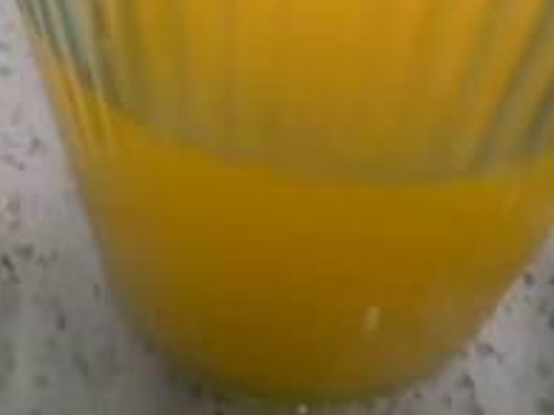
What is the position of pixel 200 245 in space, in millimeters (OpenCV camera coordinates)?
(-9, 5, 106)

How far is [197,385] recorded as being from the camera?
14.6cm

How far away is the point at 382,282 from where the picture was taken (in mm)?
108

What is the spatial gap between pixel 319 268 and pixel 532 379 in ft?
0.205

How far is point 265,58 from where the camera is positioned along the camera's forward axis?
0.076m

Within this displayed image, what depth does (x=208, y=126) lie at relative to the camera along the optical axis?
0.282ft

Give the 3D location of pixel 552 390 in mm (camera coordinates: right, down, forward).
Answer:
(44, 30, 149)

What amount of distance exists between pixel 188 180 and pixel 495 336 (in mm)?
78

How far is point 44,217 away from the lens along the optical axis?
0.531 feet

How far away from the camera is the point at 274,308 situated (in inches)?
4.49

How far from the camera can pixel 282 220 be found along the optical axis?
9.6 cm

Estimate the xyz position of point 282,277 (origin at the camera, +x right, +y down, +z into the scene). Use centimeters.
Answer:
(0.1, 0.8, 10.7)

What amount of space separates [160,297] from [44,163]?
5.3cm

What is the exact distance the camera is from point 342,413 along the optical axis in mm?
144

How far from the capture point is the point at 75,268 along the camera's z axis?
15.6 cm
